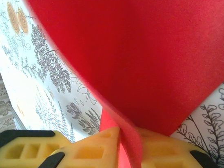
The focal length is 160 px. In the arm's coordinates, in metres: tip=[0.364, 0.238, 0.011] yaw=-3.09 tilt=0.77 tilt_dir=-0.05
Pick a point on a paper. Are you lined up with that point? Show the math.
Paper: at (156, 48)
Going straight down, the gripper lands at: (127, 133)
Offset right in the picture ≈ 0.015 m
Offset up in the picture ≈ 0.052 m
Picture right, in the arm's axes = (cos(yaw), sin(yaw)) = (cos(-3.09), sin(-3.09)) = (-0.999, -0.052)
Picture up, in the arm's axes = (-sin(yaw), cos(yaw)) = (0.052, -0.999)
Move = offset right * picture right + offset up * picture up = 0.015 * (-0.999, -0.052) + 0.052 * (0.052, -0.999) = (-0.012, -0.053) m
Goal = tip + move = (0.364, 0.238) + (-0.012, -0.053) = (0.352, 0.185) m
Distance to move = sqrt((-0.012)^2 + (-0.053)^2) = 0.054 m
Lined up (within 0.02 m)? 0.054 >= 0.02, so no
